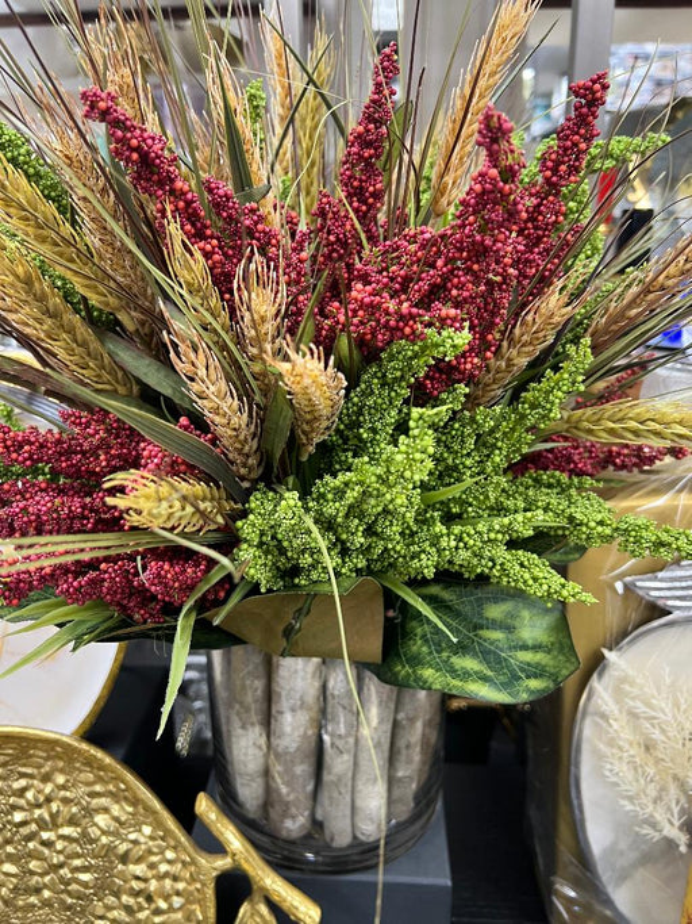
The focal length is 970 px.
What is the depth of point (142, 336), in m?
0.596
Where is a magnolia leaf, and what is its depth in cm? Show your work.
Position in the image: (484, 644)
Edge pixels: (391, 641), (573, 647)
Apparent size = sqrt((573 - 391)**2 + (647 - 641)**2) = 182 px
Physical size ~ 11.5 cm
Distance = focal length * physical size / apparent size = 970 * 11.5 / 182 = 61.3 cm
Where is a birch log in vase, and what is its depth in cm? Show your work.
Position in the image: (293, 744)
Edge pixels: (288, 839), (298, 658)
Apparent size = sqrt((298 - 288)**2 + (839 - 658)**2) = 181 px
Physical size ~ 13.0 cm
Distance = focal length * physical size / apparent size = 970 * 13.0 / 181 = 69.7 cm
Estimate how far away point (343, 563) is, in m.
0.561
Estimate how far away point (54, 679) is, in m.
0.846
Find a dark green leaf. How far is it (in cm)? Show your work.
Position in the image: (166, 437)
Edge pixels: (70, 382), (246, 493)
Apparent size = sqrt((246 - 70)**2 + (493 - 382)**2) = 208 px
Physical size ~ 11.3 cm
Distance = focal length * physical size / apparent size = 970 * 11.3 / 208 = 52.7 cm
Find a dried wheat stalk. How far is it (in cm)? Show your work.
Position in the image: (106, 233)
Edge pixels: (57, 122), (157, 349)
Apparent size = sqrt((157 - 57)**2 + (349 - 122)**2) = 248 px
Physical size ~ 14.0 cm
Distance = focal length * physical size / apparent size = 970 * 14.0 / 248 = 54.8 cm
